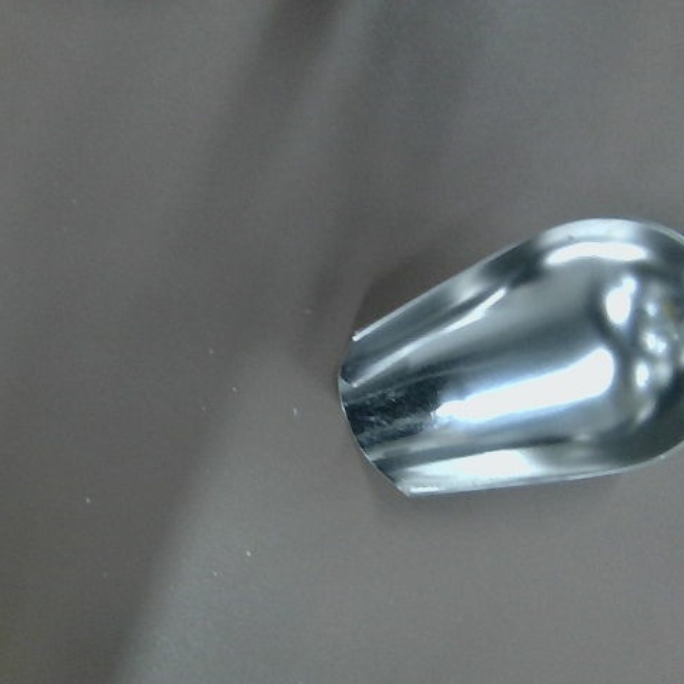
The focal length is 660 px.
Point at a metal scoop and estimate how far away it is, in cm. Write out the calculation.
Position in the image: (574, 355)
Edge pixels: (545, 233), (585, 476)
Apparent span = √((585 − 545)² + (476 − 233)²) = 246 px
Real span ≈ 9.5 cm
Depth = focal length × real span / apparent span = 660 × 9.5 / 246 = 25.5 cm
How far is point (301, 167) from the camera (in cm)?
27.4
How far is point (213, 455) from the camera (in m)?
0.274
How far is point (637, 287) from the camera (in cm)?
25.4
